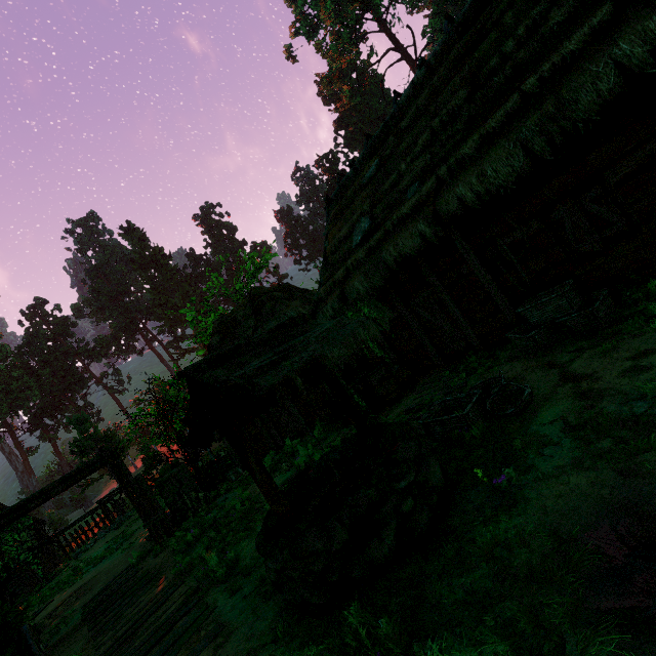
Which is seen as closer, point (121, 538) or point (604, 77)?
point (604, 77)

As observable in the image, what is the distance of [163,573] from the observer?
801cm

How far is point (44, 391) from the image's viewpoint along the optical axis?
42.5m

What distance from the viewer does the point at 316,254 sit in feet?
195

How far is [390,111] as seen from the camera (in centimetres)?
4791

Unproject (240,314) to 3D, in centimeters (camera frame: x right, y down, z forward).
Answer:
(-382, -60, 1429)

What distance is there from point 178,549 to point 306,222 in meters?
57.7

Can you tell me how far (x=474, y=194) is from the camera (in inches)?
264

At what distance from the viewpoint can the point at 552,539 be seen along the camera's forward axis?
8.48 feet

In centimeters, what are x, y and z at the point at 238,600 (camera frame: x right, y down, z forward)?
(-132, 400, 482)

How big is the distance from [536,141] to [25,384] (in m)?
60.3

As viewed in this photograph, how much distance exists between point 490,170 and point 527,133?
781mm

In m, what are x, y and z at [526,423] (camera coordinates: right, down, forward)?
(2.63, 1.27, 4.34)

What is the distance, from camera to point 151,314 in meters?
52.8

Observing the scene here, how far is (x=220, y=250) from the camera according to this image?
57062 mm

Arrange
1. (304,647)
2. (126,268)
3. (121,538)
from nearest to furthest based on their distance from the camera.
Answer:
(304,647), (121,538), (126,268)

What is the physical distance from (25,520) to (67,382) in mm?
42963

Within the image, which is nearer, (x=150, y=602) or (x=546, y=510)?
(x=546, y=510)

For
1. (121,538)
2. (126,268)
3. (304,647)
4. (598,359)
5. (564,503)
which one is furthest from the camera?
(126,268)

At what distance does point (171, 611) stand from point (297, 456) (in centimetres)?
401

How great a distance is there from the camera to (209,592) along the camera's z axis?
559 cm

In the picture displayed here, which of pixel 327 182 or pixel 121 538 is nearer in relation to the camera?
pixel 121 538

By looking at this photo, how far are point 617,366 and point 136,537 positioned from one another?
18.1 meters
